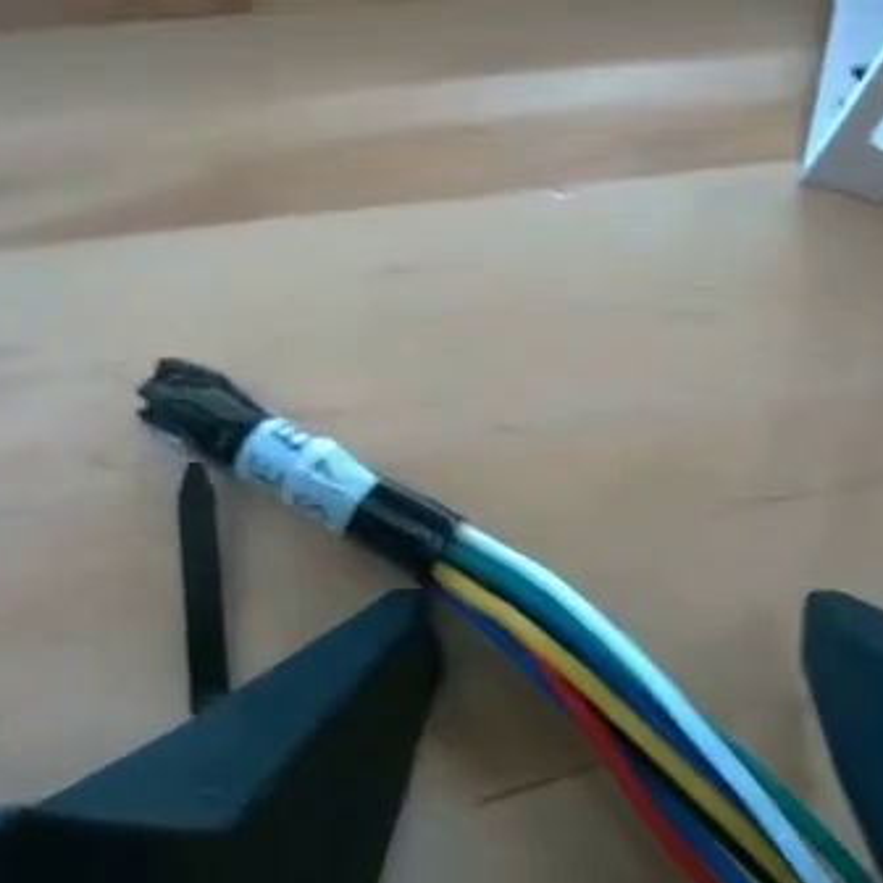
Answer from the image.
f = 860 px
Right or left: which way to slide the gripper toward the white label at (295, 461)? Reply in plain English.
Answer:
The side of the gripper that the white label at (295, 461) is on is the left.
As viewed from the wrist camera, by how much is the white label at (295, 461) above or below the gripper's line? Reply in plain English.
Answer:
In the gripper's frame, the white label at (295, 461) sits relative to its pointing line, up or down, at 2.3 centimetres up.
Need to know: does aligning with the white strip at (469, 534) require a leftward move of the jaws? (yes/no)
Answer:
yes
